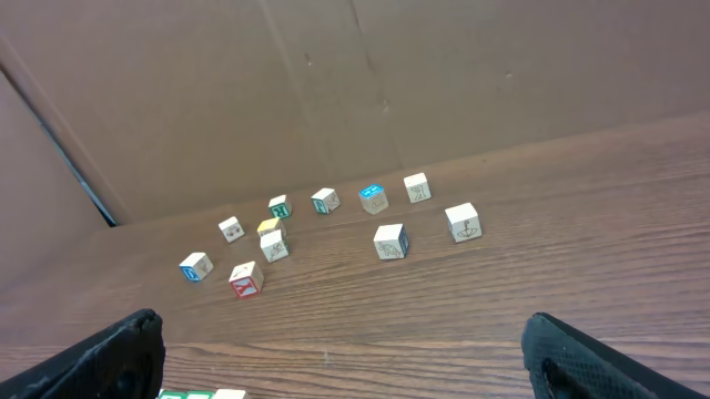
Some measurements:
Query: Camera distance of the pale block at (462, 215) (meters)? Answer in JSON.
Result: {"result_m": 0.396}
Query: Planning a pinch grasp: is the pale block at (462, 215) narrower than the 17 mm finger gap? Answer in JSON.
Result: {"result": false}
